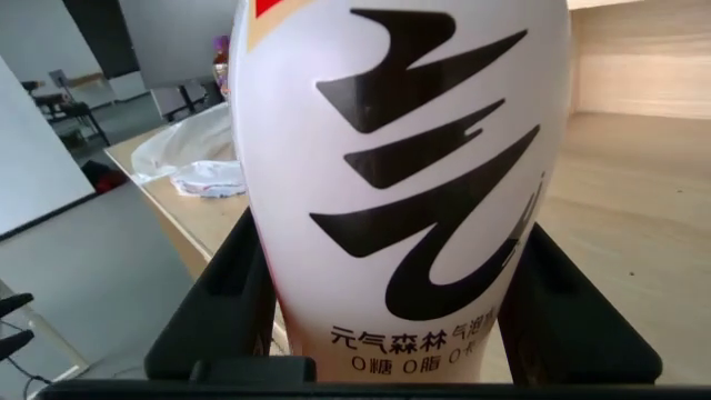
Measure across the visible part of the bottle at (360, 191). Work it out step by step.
Real span ≈ 5.6 cm
Edge pixels: (248, 191), (543, 191)
Span in pixels = 543 - 248 = 295 px
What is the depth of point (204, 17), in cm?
103.9
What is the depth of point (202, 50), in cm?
110.2
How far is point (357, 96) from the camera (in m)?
0.054
